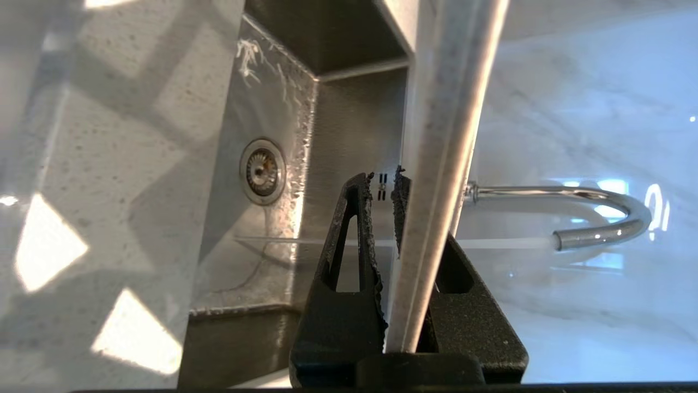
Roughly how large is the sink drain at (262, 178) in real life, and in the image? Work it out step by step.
Actual size ≈ 11.3 cm
Edges: (262, 139), (262, 204)
Apparent size = 204 − 139 = 65 px
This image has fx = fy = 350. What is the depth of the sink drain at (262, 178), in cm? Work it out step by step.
Distance from the camera = focal length × actual size / apparent size = 350 × 11.3 / 65 = 60.8 cm
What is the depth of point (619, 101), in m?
0.587
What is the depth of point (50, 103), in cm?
17.5
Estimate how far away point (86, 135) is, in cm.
18.1
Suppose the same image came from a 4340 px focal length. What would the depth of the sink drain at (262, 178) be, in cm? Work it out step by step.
Distance from the camera = focal length × actual size / apparent size = 4340 × 11.3 / 65 = 754.5 cm
